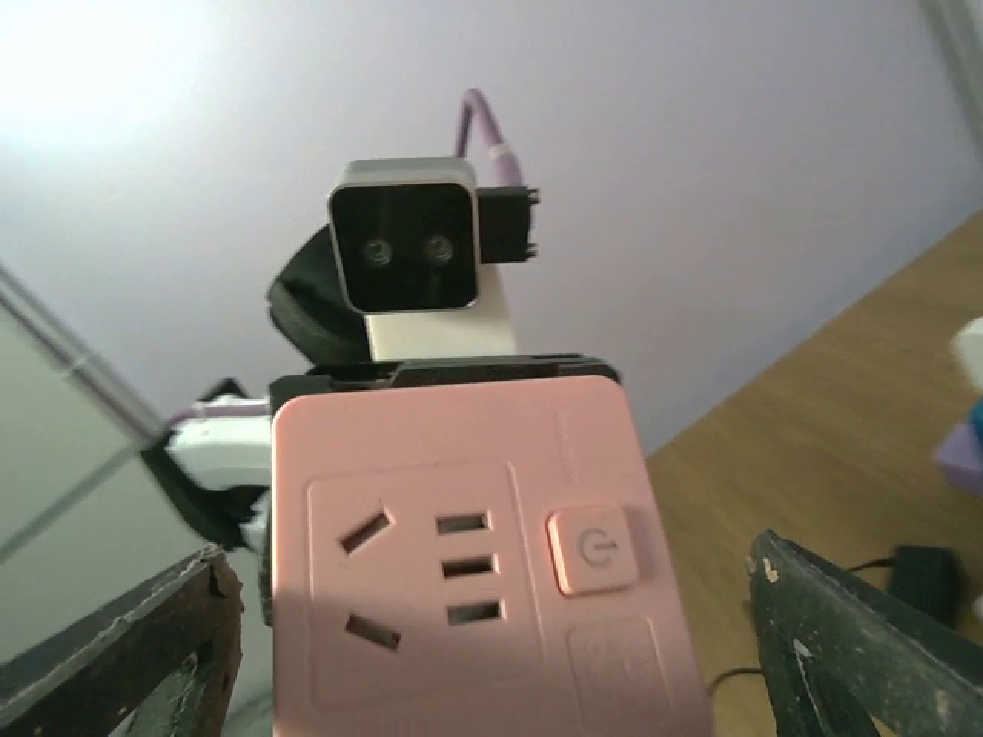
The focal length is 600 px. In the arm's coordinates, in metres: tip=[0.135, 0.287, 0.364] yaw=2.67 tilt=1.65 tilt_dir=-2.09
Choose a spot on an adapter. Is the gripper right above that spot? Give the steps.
Adapter: pixel (476, 579)
Going straight down, the gripper lands at: (496, 577)
Gap right in the image ≈ 0.001 m
Gap up in the image ≈ -0.008 m
Image right, in the arm's axes = (cos(yaw), sin(yaw)) = (cos(2.67), sin(2.67)) = (-0.891, 0.454)
Image up, in the arm's axes = (-sin(yaw), cos(yaw)) = (-0.454, -0.891)
Move = gap right × image right + gap up × image up = 0.001 × (-0.891, 0.454) + (-0.008) × (-0.454, -0.891) = (0.003, 0.008) m
Goal = tip + move = (0.135, 0.287) + (0.003, 0.008) = (0.138, 0.295) m
Distance to move = √(0.003² + 0.008²) = 0.009 m
Lined up (within 0.02 m)? 0.009 < 0.02, so yes
